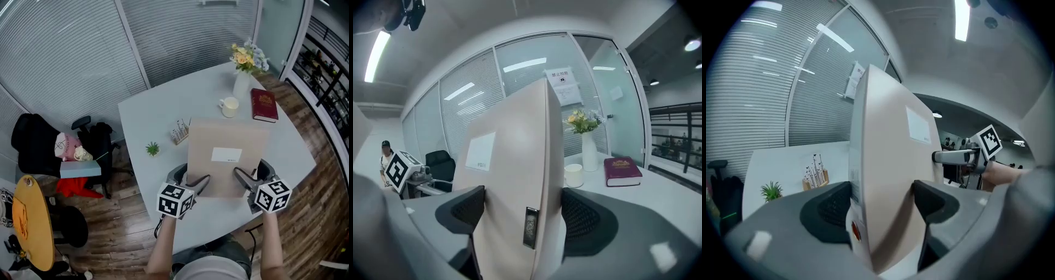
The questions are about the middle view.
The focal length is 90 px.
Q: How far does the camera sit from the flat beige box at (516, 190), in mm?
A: 68mm
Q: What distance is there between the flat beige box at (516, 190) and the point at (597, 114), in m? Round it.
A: 0.51m
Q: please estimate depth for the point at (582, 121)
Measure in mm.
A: 419mm
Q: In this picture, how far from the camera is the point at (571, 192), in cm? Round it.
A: 7cm
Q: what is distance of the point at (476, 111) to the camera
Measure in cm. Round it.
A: 104cm
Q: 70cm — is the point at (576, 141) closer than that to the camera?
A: no
